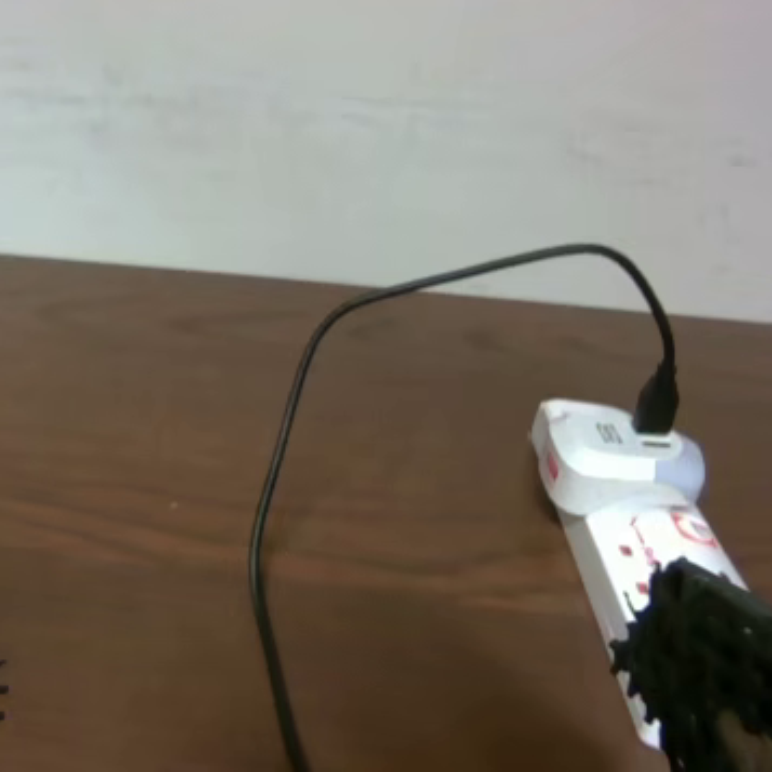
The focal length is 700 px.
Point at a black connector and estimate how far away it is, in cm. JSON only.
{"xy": [658, 405], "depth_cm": 33.1}
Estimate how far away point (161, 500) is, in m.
0.363
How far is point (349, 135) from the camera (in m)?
0.557
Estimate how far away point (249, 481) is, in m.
0.379
